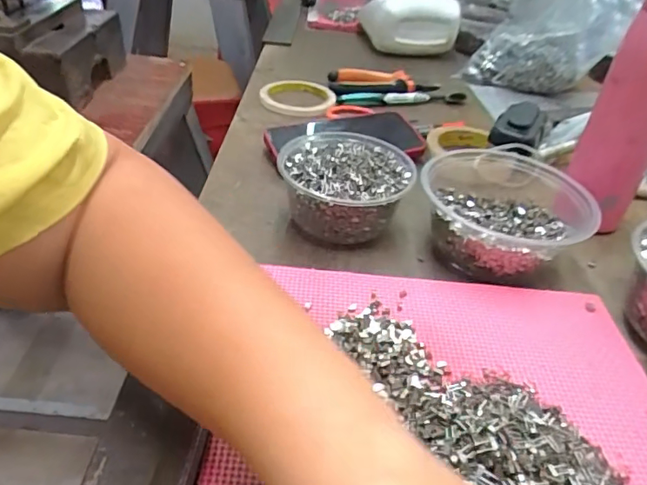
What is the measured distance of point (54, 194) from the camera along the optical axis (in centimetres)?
22.3

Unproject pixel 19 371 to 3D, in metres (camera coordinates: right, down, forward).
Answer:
(-0.690, 0.293, 1.150)

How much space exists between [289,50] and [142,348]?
0.73 meters

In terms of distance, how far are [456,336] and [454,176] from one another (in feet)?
0.74

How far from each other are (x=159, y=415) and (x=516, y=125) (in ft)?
1.53

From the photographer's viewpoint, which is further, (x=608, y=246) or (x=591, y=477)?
(x=608, y=246)

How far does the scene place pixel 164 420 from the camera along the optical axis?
0.955 feet

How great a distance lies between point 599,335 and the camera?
0.36 metres

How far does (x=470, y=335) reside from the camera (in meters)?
0.34

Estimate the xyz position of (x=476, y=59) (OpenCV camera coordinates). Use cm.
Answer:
(23.4, -28.0, 77.4)

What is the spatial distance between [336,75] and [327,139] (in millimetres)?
271

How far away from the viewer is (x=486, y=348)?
33.5 centimetres

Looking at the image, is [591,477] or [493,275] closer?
[591,477]

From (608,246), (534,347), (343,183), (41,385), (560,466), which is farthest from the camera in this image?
(41,385)

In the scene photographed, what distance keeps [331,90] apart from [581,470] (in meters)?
0.53

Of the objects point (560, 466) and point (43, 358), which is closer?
point (560, 466)

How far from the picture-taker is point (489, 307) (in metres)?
0.37

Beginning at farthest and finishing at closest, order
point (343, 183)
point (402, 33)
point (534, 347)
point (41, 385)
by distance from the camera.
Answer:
point (41, 385)
point (402, 33)
point (343, 183)
point (534, 347)

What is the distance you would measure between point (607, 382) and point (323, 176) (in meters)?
0.24

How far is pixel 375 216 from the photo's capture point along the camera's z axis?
0.40 m

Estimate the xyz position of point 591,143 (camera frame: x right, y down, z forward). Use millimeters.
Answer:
(234, -86, 442)

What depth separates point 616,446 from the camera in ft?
0.94

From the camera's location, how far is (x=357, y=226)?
40.6 cm
